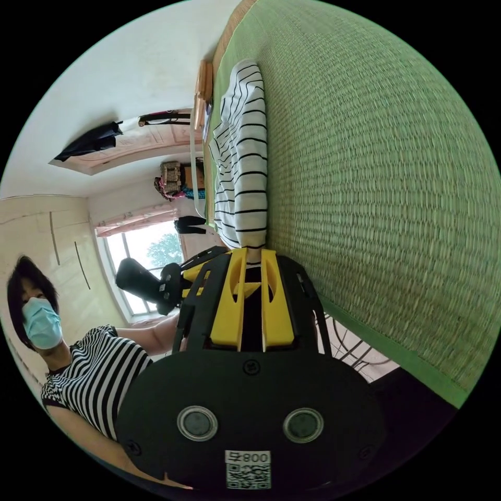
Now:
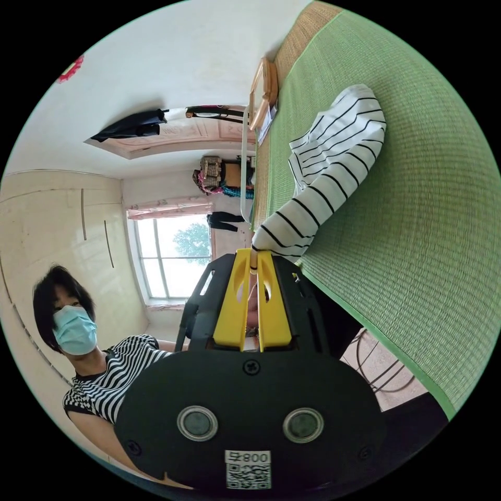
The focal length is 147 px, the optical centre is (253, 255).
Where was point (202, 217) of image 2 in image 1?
[170, 225]
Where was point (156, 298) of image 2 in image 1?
[138, 314]
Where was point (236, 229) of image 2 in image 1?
[204, 232]
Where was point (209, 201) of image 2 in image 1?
[173, 207]
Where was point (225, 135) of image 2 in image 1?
[180, 139]
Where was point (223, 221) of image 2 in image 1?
[190, 225]
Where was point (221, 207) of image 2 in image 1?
[186, 212]
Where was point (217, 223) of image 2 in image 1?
[185, 228]
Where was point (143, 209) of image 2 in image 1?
[110, 225]
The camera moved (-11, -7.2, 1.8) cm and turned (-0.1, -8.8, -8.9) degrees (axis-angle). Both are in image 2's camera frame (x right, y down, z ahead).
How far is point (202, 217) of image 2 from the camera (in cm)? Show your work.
In image 1: (170, 225)
Lens distortion: too large to triangulate
Depth by eye ≈ 296.0 cm
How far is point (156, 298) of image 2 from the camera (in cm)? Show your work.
In image 1: (138, 314)
Lens distortion: too large to triangulate
Depth by eye ≈ 359.2 cm
